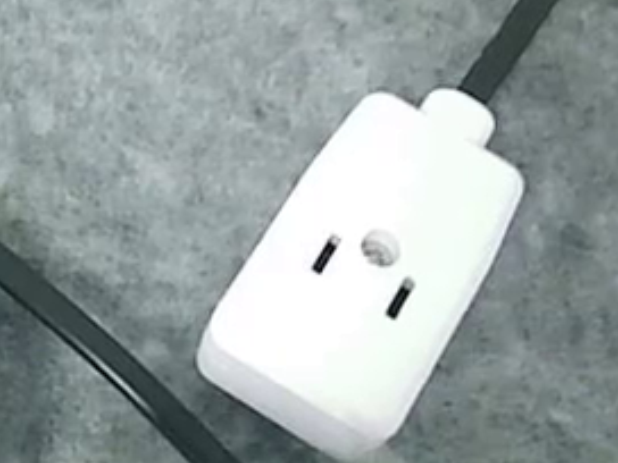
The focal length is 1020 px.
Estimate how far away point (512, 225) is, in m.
0.17
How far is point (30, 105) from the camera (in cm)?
17.1
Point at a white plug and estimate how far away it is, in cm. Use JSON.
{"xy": [330, 330], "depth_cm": 14.2}
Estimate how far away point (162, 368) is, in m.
0.16
